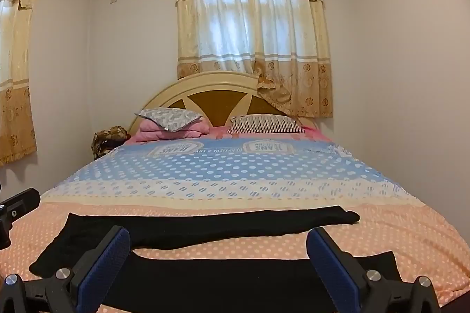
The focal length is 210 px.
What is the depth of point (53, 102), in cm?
146.2
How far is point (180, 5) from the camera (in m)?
1.66
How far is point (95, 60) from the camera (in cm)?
190.3
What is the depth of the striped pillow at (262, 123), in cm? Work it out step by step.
Real span ≈ 53.3 cm
Endpoints: (231, 124), (296, 123)
Apparent span = √((296 - 231)² + (124 - 123)²) = 65 px
Depth = focal length × real span / apparent span = 210 × 53.3 / 65 = 172.2 cm
